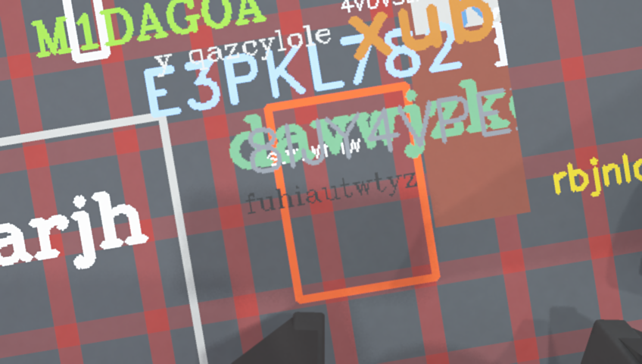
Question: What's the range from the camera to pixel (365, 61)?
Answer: 0.125 m

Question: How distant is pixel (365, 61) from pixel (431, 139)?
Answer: 0.030 m

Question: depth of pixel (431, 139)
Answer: 0.125 m

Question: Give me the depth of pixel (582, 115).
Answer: 0.125 m

